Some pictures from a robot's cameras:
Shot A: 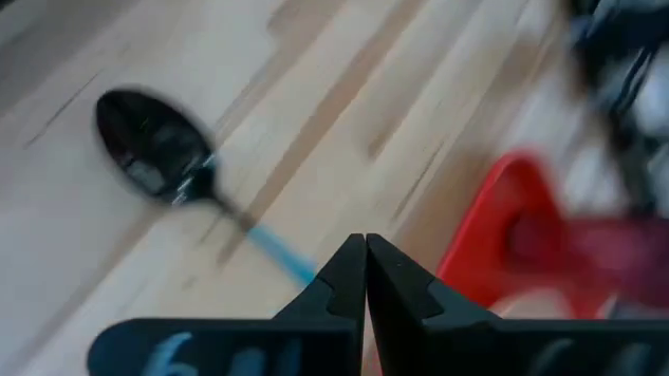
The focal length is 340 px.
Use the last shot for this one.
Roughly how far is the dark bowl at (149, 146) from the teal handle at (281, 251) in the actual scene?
3.9 inches

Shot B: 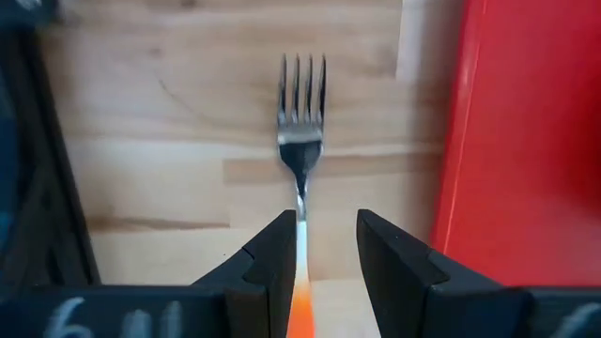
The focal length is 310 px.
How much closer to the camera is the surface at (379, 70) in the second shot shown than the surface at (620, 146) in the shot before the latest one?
14.1 inches

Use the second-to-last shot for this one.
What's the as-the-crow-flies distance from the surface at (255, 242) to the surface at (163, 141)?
3.1 inches

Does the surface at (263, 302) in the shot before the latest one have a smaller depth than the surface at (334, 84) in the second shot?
Nope

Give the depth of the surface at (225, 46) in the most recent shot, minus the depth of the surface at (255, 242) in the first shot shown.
-1.6 inches

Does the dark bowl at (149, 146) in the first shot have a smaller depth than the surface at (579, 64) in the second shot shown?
Yep

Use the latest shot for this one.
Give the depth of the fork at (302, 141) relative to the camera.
6.9 inches

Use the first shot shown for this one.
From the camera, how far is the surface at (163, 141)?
5.8 inches

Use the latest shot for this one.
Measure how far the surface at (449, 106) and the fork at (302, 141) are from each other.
3.4 inches

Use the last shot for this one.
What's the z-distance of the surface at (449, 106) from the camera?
6.9 inches

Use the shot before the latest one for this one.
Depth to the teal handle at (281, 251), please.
8.2 inches

